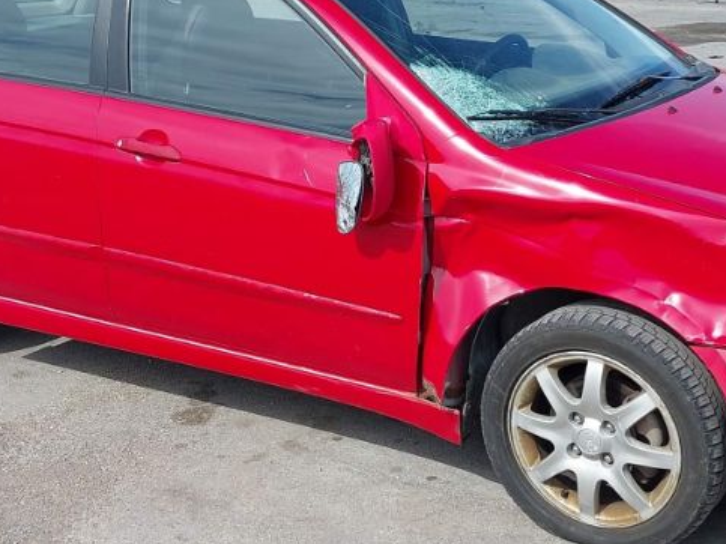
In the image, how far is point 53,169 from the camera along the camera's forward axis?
14.7ft

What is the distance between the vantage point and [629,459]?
355cm

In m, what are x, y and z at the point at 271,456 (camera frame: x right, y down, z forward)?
(-0.29, 0.59, 4.37)

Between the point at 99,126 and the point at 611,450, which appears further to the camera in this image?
the point at 99,126

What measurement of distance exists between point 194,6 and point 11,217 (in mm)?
992

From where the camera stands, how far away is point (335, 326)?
4006mm

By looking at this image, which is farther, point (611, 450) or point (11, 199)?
point (11, 199)

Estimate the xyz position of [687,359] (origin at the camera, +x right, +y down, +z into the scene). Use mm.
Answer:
(811, 220, 3386)

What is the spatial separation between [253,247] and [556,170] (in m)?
1.00

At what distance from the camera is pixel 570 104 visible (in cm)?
409

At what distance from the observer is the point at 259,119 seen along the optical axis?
160 inches

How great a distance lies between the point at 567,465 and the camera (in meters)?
3.66

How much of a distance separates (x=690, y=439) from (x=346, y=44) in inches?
58.6

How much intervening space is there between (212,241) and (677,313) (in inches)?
58.2

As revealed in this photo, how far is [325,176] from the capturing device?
3.89 m

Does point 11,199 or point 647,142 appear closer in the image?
point 647,142

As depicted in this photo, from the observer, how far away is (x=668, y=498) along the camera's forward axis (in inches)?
138

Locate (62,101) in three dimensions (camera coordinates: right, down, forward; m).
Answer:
(-0.98, -0.56, 4.48)

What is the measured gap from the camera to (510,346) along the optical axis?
3686 mm

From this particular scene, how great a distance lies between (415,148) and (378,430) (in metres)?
1.18

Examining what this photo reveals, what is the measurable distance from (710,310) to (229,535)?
1.50 meters
